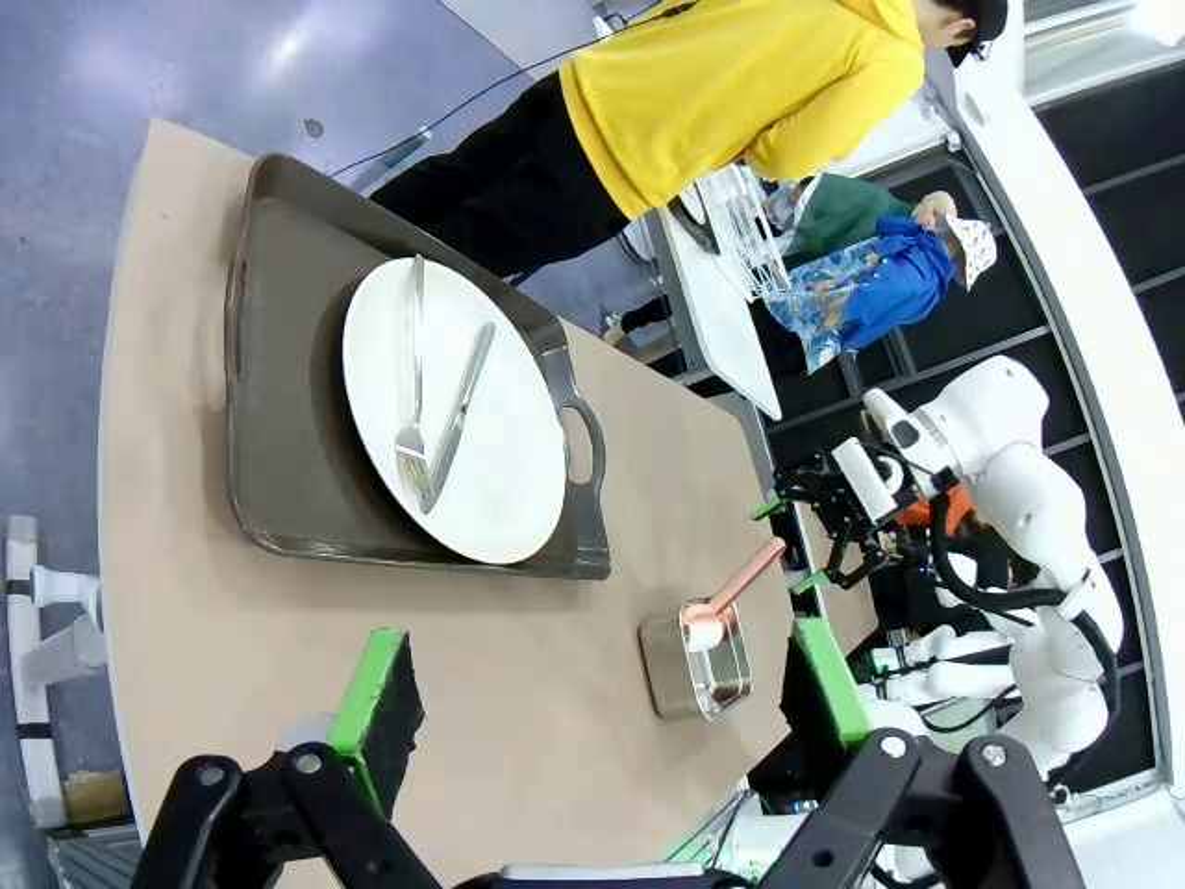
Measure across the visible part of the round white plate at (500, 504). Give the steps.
True size ≈ 25.0 cm
Edge pixels: (381, 267), (526, 557)
Size in the image = √((526 - 381)² + (557 - 267)²) = 324 px
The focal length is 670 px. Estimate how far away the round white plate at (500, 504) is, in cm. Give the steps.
Depth = focal length × true size / size in the image = 670 × 25.0 / 324 = 51.7 cm
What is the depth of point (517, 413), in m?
0.591
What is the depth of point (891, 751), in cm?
10.1
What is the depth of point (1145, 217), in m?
3.071
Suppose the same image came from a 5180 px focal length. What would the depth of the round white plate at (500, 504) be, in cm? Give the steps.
Depth = focal length × true size / size in the image = 5180 × 25.0 / 324 = 399.7 cm
